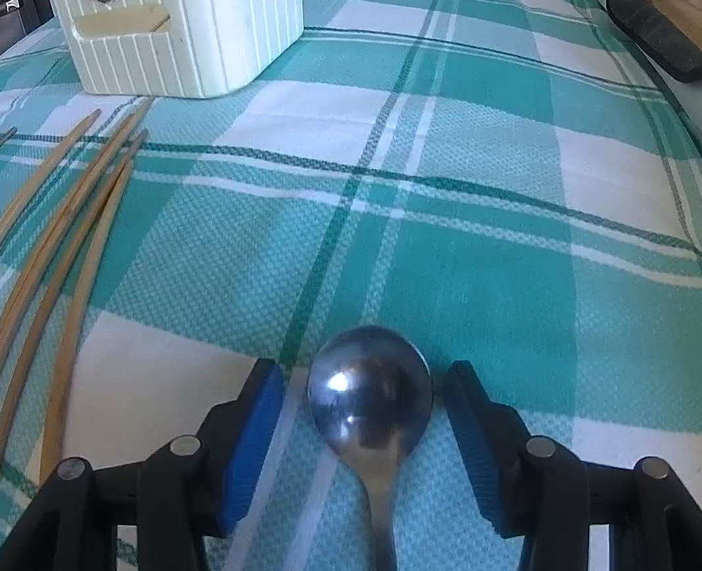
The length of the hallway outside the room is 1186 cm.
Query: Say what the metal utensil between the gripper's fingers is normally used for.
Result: It is normally used for eating, stirring or scooping food.
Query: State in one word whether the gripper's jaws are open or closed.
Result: Open
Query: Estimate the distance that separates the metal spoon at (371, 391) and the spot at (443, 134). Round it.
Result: 14 cm
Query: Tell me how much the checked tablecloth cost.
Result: I can't tell the tablecloth's price from the photo.
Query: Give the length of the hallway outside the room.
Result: The hallway outside the room is 1186 cm long.
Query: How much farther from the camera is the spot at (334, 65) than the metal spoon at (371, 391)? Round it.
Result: That's about 13 cm.
